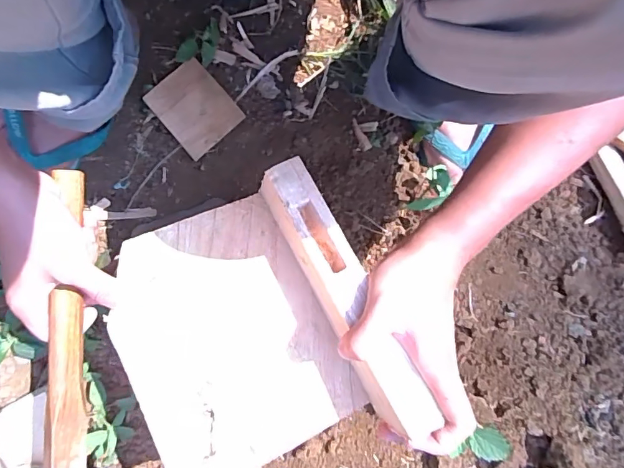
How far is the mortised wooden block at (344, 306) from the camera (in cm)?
36.0
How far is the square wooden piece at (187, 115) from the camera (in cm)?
53.3
